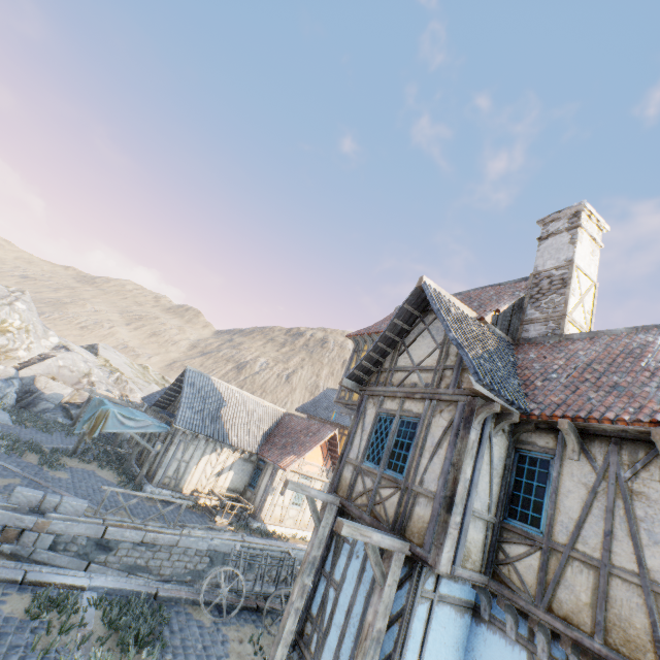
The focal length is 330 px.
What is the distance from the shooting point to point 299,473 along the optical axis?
1920cm

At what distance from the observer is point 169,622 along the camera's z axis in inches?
317

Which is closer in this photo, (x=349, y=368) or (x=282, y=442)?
(x=349, y=368)

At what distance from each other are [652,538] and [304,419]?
1868 centimetres

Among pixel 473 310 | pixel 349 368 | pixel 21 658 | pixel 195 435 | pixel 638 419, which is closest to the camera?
pixel 638 419

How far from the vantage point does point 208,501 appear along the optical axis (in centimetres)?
1781

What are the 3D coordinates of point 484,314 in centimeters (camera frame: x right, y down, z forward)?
(452, -47, 967)

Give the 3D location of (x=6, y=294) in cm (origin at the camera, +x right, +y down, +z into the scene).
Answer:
(-2481, -273, 2533)

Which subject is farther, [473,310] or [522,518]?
[473,310]

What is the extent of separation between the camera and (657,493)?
455 cm

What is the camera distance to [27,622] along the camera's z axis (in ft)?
21.2

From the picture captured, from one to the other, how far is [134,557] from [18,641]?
6734mm

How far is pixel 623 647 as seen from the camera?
4156mm

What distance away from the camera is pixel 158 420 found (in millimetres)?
18734

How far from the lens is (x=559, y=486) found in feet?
18.2

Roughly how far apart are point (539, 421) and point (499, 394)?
3.30 feet

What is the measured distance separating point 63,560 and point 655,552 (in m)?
15.0

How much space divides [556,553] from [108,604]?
9639mm

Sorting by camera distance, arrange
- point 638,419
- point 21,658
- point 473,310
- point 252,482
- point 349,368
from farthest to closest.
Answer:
point 252,482 → point 349,368 → point 473,310 → point 21,658 → point 638,419

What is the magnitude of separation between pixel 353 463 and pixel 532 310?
7063 millimetres

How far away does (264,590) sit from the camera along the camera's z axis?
9.57 m

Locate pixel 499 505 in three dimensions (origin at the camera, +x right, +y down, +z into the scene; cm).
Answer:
(315, 326, 612)

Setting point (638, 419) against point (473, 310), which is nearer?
point (638, 419)
